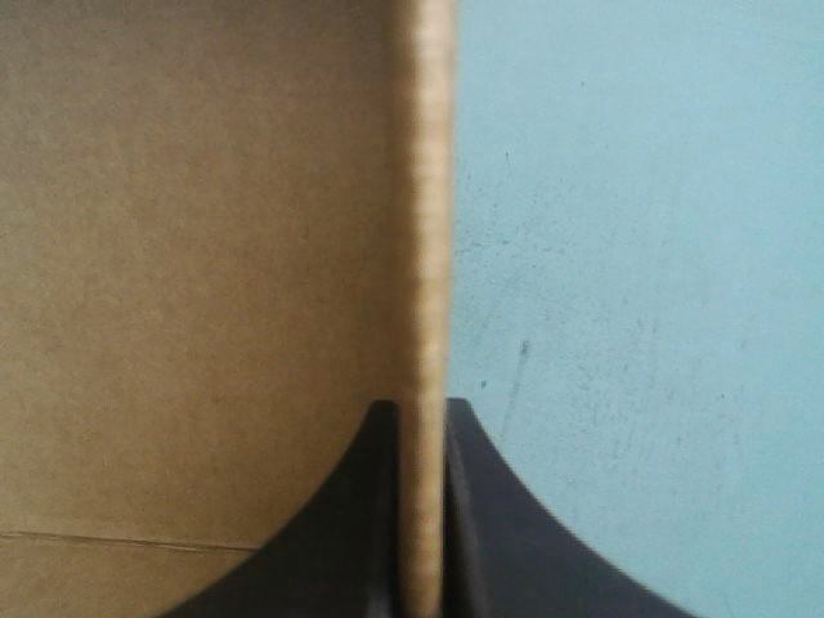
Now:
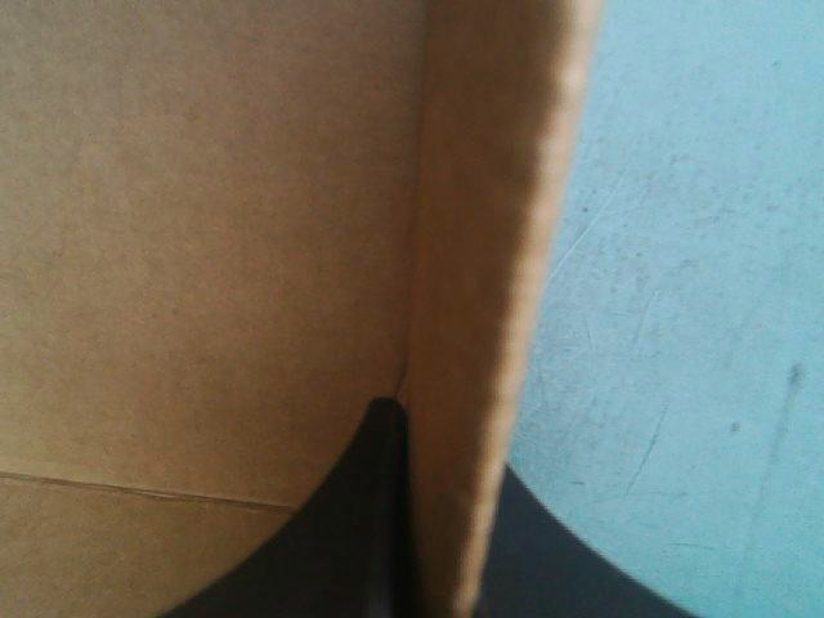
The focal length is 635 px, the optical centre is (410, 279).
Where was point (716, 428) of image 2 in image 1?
[472, 383]
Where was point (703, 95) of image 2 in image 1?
[456, 176]
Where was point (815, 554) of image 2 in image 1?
[548, 468]
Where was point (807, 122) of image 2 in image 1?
[525, 189]
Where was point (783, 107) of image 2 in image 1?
[509, 181]
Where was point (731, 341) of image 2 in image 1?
[481, 326]
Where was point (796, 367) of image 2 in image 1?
[525, 341]
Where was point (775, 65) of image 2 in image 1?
[503, 156]
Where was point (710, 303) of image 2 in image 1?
[465, 302]
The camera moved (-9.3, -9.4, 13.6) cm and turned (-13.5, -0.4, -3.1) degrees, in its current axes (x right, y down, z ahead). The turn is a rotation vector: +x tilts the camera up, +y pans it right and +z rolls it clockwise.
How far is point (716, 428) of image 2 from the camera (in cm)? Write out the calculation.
Match in image 1: (472, 383)
Lens distortion: small
Corrected for the turn = (472, 383) rotated by (13.5, 0.4, 3.1) degrees = (474, 236)
Parallax in x = 474 - 716 = -242 px
Pixels from centre = 474 - 410 = 64 px
Depth = (focal length · move right - pixels from centre · move ahead) / parallax = (635 · (-9.3) - 64 · 13.6) / (-242) = (-5905.5 - 870.4) / (-242) = -6775.9 / (-242) = 28.0 cm
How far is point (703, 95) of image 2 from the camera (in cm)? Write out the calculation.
Match in image 1: (456, 176)
Lens distortion: small
Corrected for the turn = (456, 176) rotated by (13.5, 0.4, 3.1) degrees = (474, 16)
Parallax in x = 474 - 703 = -229 px
Pixels from centre = 474 - 410 = 64 px
Depth = (focal length · move right - pixels from centre · move ahead) / parallax = (635 · (-9.3) - 64 · 13.6) / (-229) = (-5905.5 - 870.4) / (-229) = -6775.9 / (-229) = 29.6 cm
